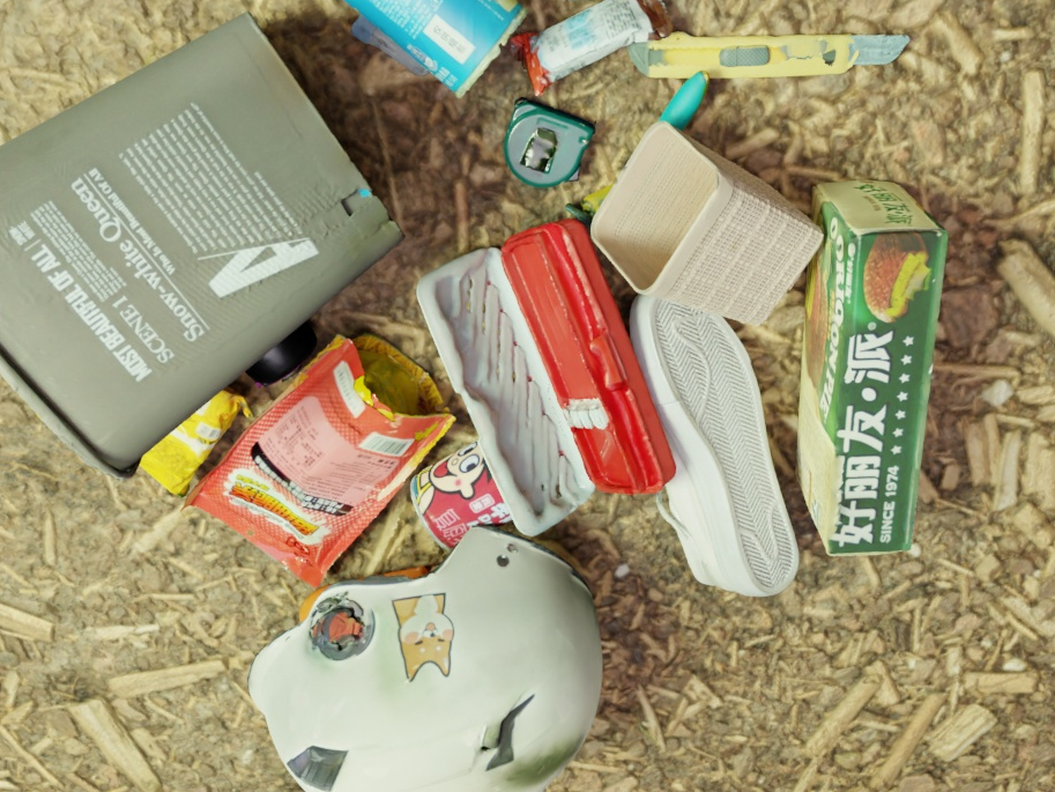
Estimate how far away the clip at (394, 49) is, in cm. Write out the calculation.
Opposite edges: (354, 22), (424, 75)
Actual size across the line of sight ~ 5.7 cm
Size in the image = sqrt((424 - 354)**2 + (75 - 22)**2) = 88 px
Focal length ~ 1060 px
Depth = focal length * actual size / size in the image = 1060 * 5.7 / 88 = 68.7 cm
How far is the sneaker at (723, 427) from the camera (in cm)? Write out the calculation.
Opposite edges: (674, 303), (744, 594)
Actual size across the line of sight ~ 22.3 cm
Size in the image = sqrt((744 - 674)**2 + (594 - 303)**2) = 299 px
Depth = focal length * actual size / size in the image = 1060 * 22.3 / 299 = 79.1 cm
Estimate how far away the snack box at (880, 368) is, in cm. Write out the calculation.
Opposite edges: (882, 181), (852, 555)
Actual size across the line of sight ~ 26.1 cm
Size in the image = sqrt((882 - 852)**2 + (555 - 181)**2) = 375 px
Depth = focal length * actual size / size in the image = 1060 * 26.1 / 375 = 73.8 cm
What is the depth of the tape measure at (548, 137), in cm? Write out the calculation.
Opposite edges: (506, 132), (582, 161)
Actual size across the line of sight ~ 5.5 cm
Size in the image = sqrt((582 - 506)**2 + (161 - 132)**2) = 81 px
Depth = focal length * actual size / size in the image = 1060 * 5.5 / 81 = 72.0 cm
